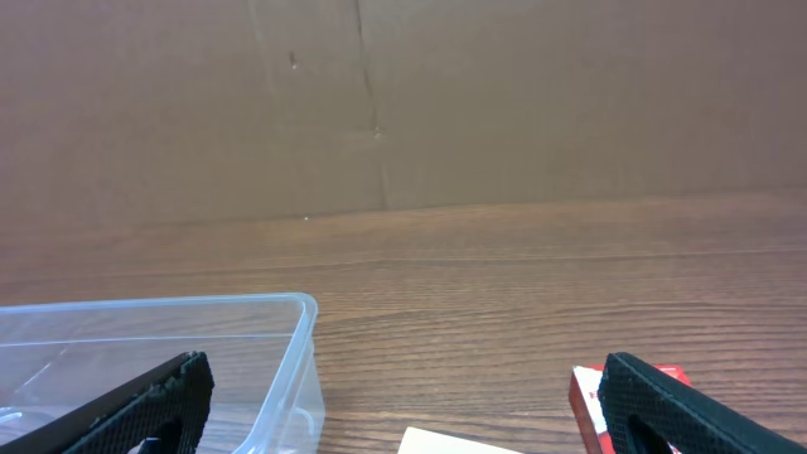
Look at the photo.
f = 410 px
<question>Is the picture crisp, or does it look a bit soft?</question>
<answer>It looks a bit soft and grainy, though the main shapes are still clear.</answer>
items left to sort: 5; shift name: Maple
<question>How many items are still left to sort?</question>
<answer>There are 5 items left to sort.</answer>
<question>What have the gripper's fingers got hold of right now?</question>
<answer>Nothing that can be seen</answer>
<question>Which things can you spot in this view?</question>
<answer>Clear plastic bin, red and white box, white object, wooden surface, brown backdrop, black gripper fingers</answer>
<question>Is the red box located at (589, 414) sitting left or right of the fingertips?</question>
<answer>right</answer>
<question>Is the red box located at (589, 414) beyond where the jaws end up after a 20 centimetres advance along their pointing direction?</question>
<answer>nope</answer>
